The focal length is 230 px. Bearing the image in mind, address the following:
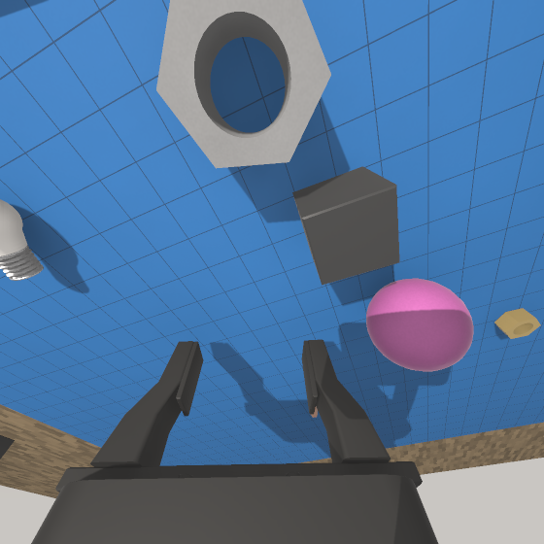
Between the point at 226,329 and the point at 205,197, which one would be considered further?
the point at 226,329

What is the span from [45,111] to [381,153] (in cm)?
11.8

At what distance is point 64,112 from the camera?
0.249 ft

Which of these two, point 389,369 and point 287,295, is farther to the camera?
point 389,369

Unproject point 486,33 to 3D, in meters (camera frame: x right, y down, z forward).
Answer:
(0.064, -0.071, 0.068)

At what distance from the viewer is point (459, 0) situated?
0.064m

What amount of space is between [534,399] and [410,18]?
30.7 cm

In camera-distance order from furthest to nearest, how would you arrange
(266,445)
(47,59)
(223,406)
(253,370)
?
(266,445)
(223,406)
(253,370)
(47,59)

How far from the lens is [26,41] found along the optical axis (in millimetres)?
66

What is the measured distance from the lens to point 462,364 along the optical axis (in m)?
0.170

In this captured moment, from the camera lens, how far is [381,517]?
0.202 ft

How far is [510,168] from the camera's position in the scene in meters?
0.090

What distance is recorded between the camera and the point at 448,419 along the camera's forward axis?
22.4 cm

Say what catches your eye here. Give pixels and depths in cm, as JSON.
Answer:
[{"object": "cube", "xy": [350, 223], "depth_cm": 7.1}, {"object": "ball", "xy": [420, 324], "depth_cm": 9.0}, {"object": "nut", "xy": [198, 53], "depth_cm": 5.6}]

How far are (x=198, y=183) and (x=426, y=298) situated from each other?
0.104 meters

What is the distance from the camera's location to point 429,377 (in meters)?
0.178

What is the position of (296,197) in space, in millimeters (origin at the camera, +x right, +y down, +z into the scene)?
(9, -28, 86)

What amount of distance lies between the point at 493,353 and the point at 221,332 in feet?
0.632
